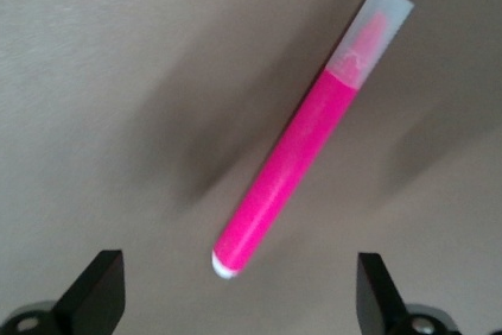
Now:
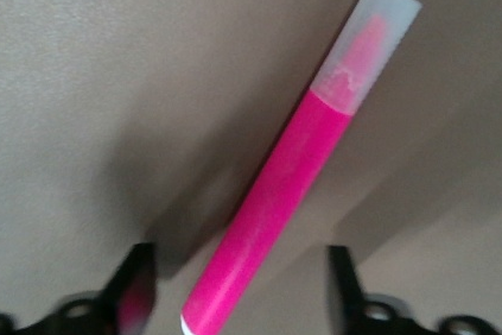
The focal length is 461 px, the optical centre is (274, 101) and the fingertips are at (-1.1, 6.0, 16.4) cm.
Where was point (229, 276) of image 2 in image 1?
[256, 217]
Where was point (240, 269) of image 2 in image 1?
[266, 211]
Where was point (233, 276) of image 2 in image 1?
[260, 216]
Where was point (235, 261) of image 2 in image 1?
[262, 206]
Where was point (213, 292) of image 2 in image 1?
[241, 231]
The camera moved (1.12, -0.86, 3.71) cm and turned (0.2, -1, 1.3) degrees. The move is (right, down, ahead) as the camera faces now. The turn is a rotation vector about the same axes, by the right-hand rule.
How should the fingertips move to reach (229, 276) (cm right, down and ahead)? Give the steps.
Match in image 1: (256, 217)
Lens distortion: small
With the camera's turn undone = (256, 217) rotated by (-0.2, 1, -1.3) degrees = (267, 219)
Parallax in y = 219 − 276 = -57 px
Pixels from centre = 219 − 101 = 118 px
Depth = (focal length × move down − pixels from centre × move ahead) ÷ parallax = (461 × (-0.86) − 118 × 3.71) ÷ (-57) = (-396.46 − 437.78) ÷ (-57) = -834.24 ÷ (-57) = 14.6 cm
Right of the camera = (x − centre x) × depth ÷ focal length = (229 − 274) × 14.6 ÷ 461 = -1.4 cm
Down from the camera = (y − centre y) × depth ÷ focal length = (276 − 101) × 14.6 ÷ 461 = 5.5 cm
From the fingertips = (right, down, depth) − fingertips = (-1.4, 5.5, 14.6) − (-1.1, 6.0, 16.4) = (-0.3, -0.5, -1.8) cm
Is that point where the fingertips would close? yes
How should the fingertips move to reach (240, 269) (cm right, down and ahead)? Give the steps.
Match in image 1: (266, 211)
Lens distortion: small
With the camera's turn undone = (266, 211) rotated by (-0.2, 1, -1.3) degrees = (277, 213)
Parallax in y = 213 − 269 = -56 px
Pixels from centre = 213 − 101 = 112 px
Depth = (focal length × move down − pixels from centre × move ahead) ÷ parallax = (461 × (-0.86) − 112 × 3.71) ÷ (-56) = (-396.46 − 415.52) ÷ (-56) = -811.98 ÷ (-56) = 14.5 cm
Right of the camera = (x − centre x) × depth ÷ focal length = (240 − 274) × 14.5 ÷ 461 = -1.1 cm
Down from the camera = (y − centre y) × depth ÷ focal length = (269 − 101) × 14.5 ÷ 461 = 5.3 cm
From the fingertips = (right, down, depth) − fingertips = (-1.1, 5.3, 14.5) − (-1.1, 6.0, 16.4) = (0.0, -0.7, -1.9) cm
Is that point where the fingertips would close? yes
